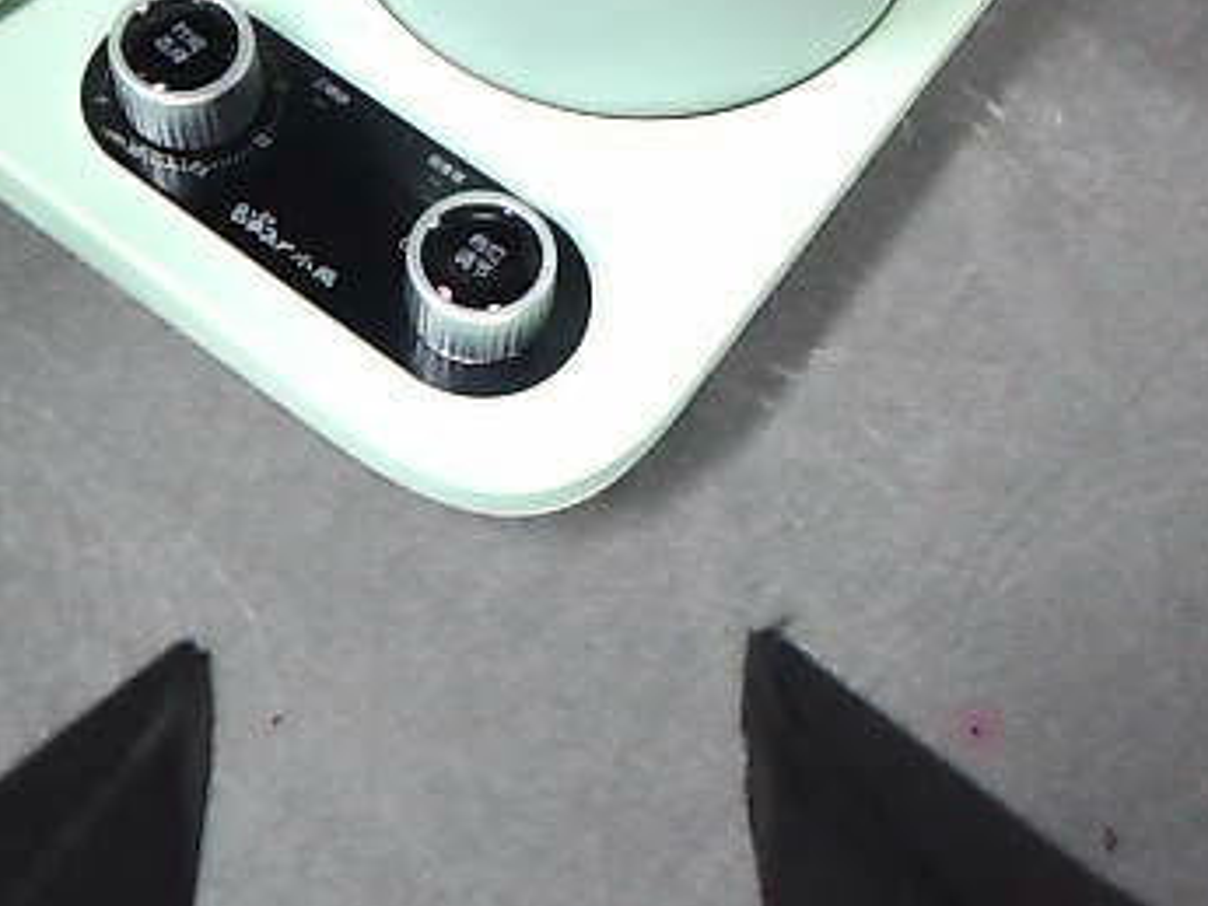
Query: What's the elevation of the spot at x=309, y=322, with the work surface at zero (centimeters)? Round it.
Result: 6 centimeters.
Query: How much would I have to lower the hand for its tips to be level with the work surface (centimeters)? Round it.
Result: 25 centimeters.
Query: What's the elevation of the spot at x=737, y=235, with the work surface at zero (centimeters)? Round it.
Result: 5 centimeters.
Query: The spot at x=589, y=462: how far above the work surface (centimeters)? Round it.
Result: 5 centimeters.
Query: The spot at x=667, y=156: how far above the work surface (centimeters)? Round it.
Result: 5 centimeters.
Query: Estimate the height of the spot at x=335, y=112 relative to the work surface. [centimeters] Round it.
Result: 6 centimeters.
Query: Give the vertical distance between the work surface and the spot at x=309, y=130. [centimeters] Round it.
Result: 6 centimeters.
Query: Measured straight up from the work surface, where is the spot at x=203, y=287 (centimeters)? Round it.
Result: 5 centimeters.
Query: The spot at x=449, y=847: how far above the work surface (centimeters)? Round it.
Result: 0 centimeters.
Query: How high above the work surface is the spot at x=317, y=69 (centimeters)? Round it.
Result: 6 centimeters.
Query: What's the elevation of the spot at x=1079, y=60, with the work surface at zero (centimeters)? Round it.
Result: 0 centimeters.
